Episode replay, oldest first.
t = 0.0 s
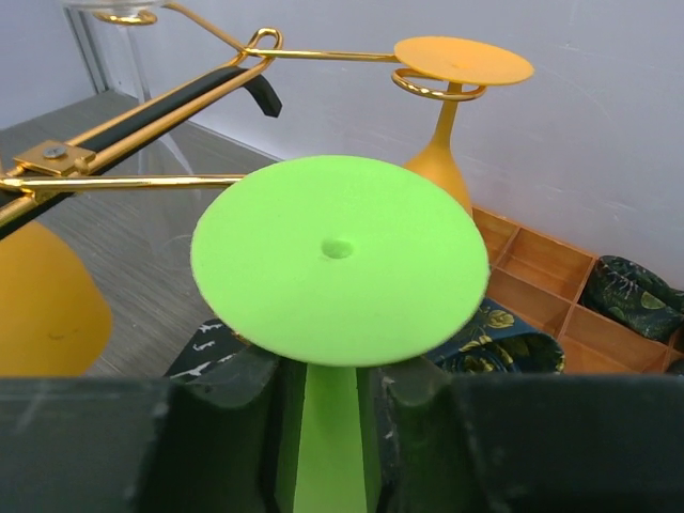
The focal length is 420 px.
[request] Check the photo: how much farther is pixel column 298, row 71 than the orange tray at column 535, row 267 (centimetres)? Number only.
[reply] 7.5
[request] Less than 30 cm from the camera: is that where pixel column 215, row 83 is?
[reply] yes
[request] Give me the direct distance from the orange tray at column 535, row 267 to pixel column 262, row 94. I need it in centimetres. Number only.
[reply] 39.1
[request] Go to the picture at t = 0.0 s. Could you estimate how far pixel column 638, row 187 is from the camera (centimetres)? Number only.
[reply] 41.0
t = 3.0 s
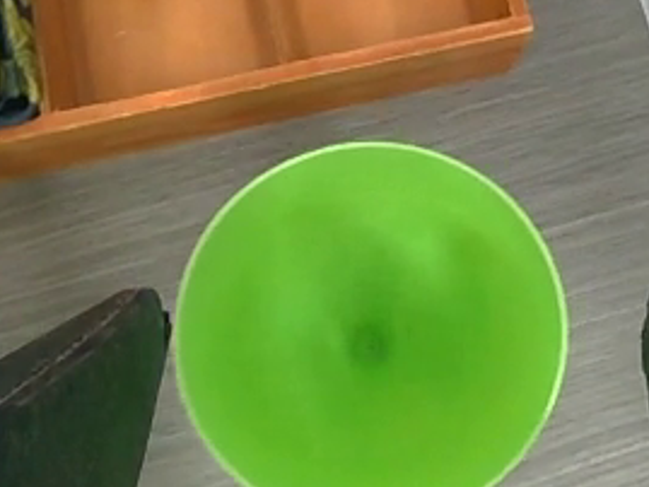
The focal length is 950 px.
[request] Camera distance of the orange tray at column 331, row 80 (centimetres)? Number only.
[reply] 33.9
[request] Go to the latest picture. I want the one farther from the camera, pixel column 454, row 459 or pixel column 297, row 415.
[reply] pixel column 297, row 415
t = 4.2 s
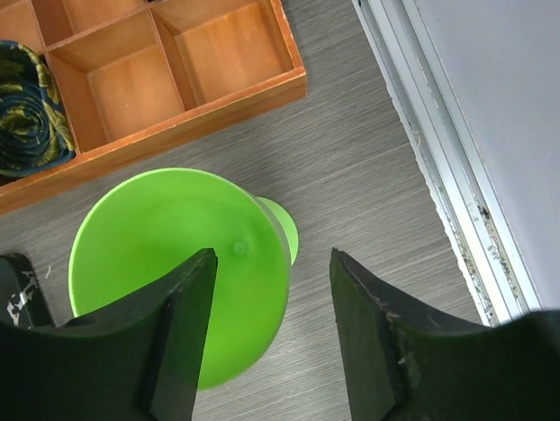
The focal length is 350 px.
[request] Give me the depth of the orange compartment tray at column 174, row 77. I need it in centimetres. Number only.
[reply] 26.2
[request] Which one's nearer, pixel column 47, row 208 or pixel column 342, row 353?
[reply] pixel column 342, row 353
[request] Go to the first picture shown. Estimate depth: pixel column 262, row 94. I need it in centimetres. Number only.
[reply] 23.9
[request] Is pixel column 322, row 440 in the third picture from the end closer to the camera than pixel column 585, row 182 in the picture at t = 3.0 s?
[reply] yes
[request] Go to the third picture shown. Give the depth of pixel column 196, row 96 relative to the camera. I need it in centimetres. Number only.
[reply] 28.8
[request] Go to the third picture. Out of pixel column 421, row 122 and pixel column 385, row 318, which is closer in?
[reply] pixel column 385, row 318
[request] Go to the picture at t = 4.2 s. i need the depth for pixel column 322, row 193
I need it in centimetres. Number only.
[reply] 28.5
